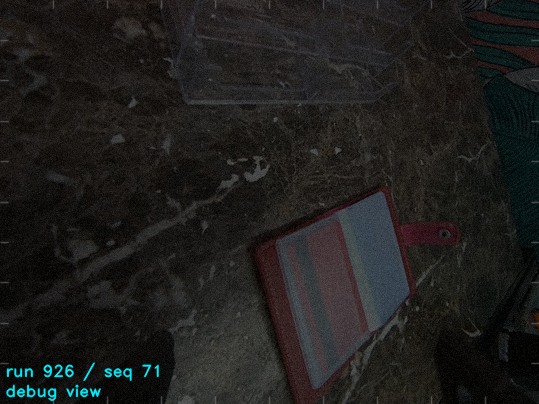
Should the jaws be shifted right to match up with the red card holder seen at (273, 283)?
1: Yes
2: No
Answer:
2
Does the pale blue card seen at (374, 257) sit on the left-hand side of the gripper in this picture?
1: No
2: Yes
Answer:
1
